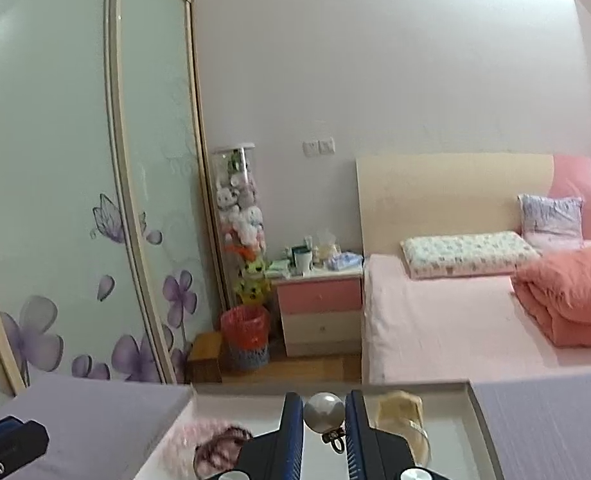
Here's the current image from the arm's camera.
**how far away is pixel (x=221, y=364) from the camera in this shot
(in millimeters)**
Estimated at 1997 mm.

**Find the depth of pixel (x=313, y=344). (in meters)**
It's about 2.066 m away.

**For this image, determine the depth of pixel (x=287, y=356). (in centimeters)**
Maybe 211.5 cm.

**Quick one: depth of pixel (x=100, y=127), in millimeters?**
Somewhere near 1397 mm.

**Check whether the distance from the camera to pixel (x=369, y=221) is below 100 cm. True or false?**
False

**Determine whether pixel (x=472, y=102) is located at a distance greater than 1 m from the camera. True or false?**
True

